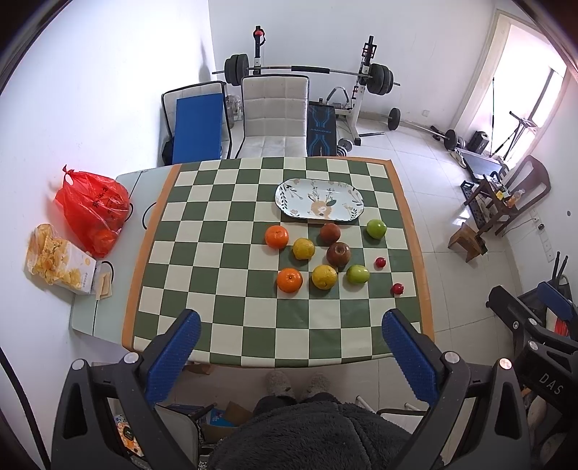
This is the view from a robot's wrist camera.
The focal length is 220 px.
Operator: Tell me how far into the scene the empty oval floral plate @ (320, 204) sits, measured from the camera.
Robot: 0.661 m
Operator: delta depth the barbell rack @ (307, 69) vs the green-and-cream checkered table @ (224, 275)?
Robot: 0.904 m
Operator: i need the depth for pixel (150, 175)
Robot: 0.726 m
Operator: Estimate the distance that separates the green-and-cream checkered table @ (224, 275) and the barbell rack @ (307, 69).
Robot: 1.847 m
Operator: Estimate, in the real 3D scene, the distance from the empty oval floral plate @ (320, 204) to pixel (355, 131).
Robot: 1.766 m
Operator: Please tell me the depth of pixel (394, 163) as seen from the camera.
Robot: 1.844 m
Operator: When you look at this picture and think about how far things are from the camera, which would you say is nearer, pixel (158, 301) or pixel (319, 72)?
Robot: Pixel (158, 301)
